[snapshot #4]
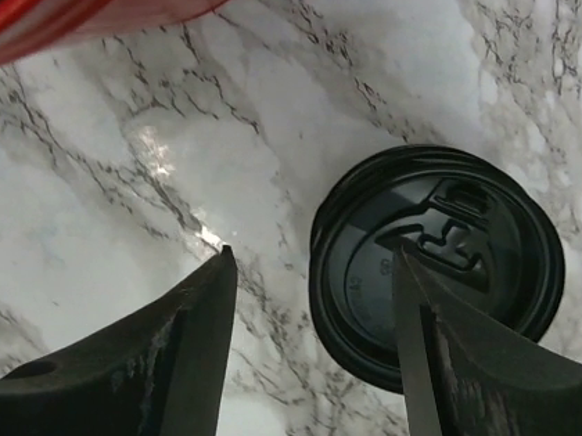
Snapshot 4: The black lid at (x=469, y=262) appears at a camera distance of 20.3 centimetres.
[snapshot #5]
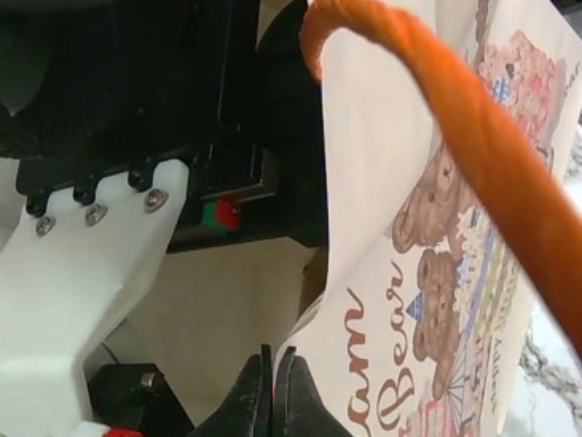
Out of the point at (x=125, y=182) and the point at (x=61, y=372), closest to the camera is the point at (x=61, y=372).
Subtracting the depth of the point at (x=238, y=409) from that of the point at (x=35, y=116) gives 3.1 centimetres.
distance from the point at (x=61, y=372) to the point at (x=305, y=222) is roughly 6.2 centimetres
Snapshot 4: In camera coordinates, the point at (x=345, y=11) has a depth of 20.2 centimetres.
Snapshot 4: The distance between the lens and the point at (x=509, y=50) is 20.5 centimetres.
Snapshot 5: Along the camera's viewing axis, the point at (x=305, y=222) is 14.5 centimetres out.
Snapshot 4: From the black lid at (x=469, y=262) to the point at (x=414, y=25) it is 9.3 centimetres.
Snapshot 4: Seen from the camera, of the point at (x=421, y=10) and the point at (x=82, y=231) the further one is the point at (x=82, y=231).
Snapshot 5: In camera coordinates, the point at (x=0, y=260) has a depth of 16.5 centimetres.
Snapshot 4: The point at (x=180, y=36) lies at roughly 20.8 centimetres from the camera.
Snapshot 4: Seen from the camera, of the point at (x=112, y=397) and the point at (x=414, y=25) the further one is the point at (x=414, y=25).
